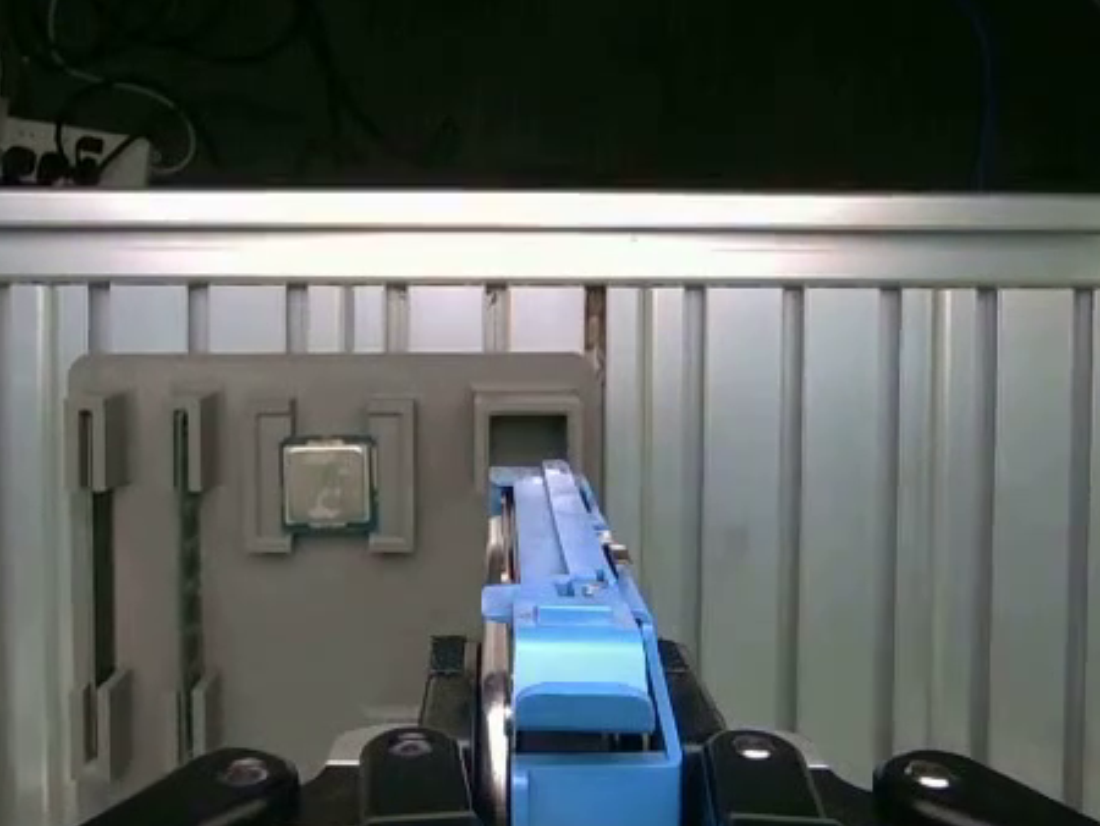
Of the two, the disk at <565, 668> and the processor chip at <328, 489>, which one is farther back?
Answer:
processor chip
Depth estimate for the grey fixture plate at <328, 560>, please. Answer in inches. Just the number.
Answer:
14.9
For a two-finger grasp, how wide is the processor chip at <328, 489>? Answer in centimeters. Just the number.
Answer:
3.4
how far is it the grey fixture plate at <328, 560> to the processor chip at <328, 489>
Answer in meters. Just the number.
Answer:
0.033
